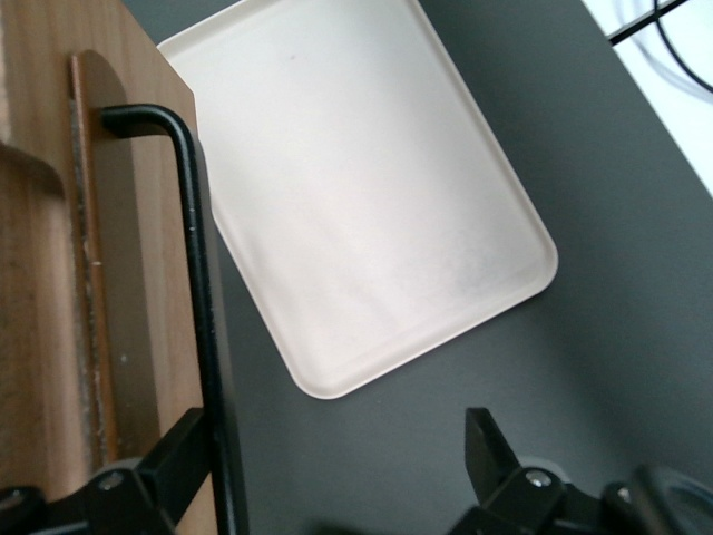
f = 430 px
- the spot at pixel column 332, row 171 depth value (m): 0.42
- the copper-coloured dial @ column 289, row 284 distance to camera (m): not in frame
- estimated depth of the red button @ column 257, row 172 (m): not in frame
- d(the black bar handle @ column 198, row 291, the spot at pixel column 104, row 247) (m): 0.03
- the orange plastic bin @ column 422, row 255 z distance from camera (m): not in view
